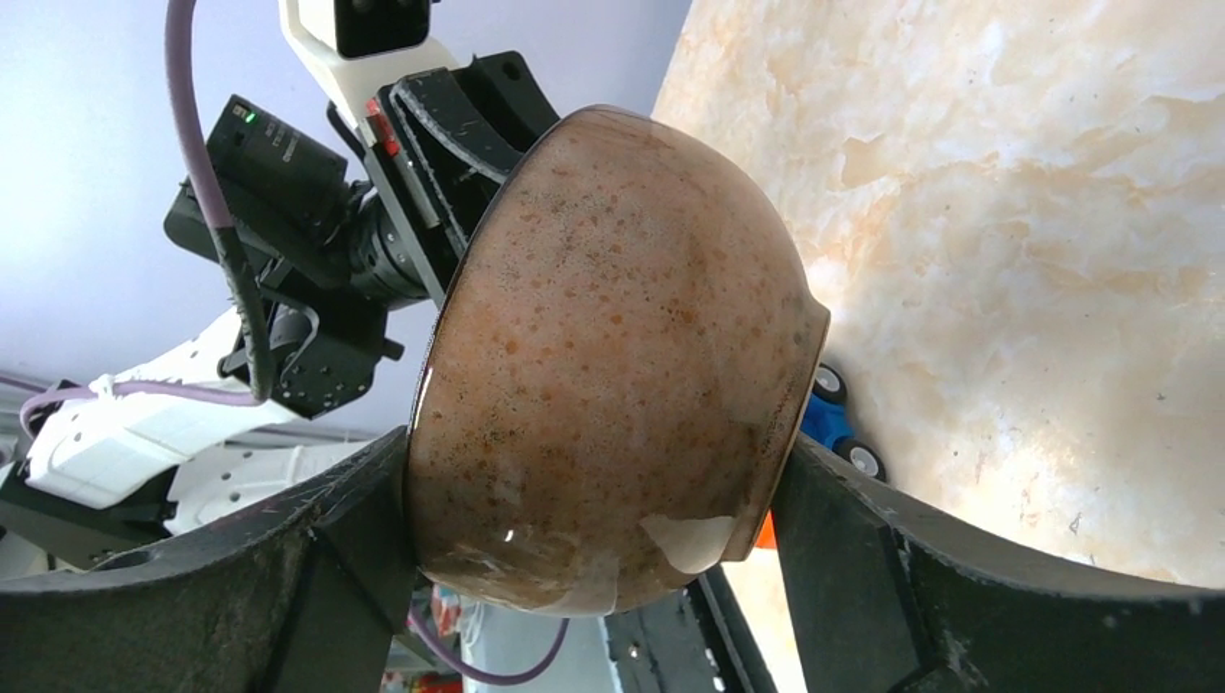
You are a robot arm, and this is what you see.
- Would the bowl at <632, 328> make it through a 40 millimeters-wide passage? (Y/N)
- N.
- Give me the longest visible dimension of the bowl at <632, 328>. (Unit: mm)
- 98 millimeters.
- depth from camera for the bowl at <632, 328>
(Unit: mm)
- 106 millimeters.
